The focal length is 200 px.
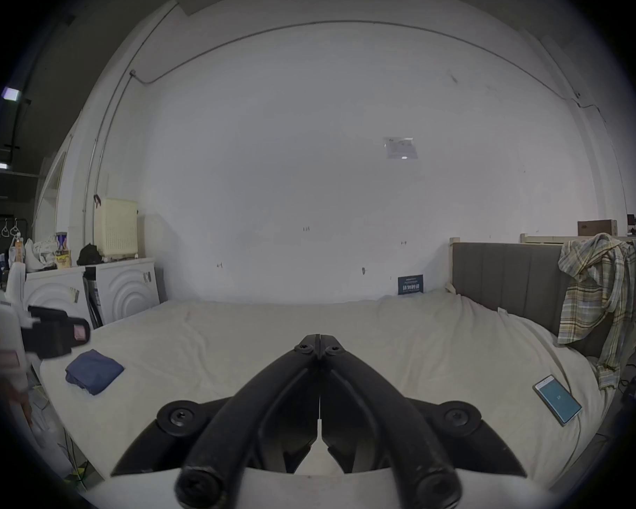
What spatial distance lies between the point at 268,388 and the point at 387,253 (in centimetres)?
122.4

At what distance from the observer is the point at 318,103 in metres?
1.159

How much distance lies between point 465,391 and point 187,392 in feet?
2.280

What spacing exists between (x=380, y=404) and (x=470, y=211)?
1.546 m

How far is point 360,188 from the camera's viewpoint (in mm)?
1187

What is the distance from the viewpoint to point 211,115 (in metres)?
1.232

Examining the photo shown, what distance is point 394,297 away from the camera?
1.129 metres

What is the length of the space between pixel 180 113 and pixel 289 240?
65.93 inches

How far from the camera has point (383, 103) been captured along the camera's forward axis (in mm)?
1117

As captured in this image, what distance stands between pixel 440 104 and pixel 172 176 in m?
2.290

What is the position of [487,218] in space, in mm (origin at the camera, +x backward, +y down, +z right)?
(-1102, -260, 1252)

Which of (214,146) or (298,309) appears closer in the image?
(298,309)

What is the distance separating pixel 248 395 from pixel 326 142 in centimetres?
137.8

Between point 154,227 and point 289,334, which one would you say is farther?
point 154,227

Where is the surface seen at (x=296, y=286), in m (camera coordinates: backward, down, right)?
(-1.256, 0.204, -0.136)

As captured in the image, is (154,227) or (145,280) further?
(154,227)

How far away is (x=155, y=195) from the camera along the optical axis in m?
1.341

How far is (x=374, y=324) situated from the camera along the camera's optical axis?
2.590 feet

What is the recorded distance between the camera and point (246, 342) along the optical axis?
2.245 ft

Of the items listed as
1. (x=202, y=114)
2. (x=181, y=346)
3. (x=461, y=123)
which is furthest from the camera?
(x=202, y=114)

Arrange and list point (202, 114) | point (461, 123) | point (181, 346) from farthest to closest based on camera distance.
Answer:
1. point (202, 114)
2. point (461, 123)
3. point (181, 346)

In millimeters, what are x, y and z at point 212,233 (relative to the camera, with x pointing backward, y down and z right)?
(-1298, -148, -764)

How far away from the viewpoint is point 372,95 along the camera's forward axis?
1117 mm
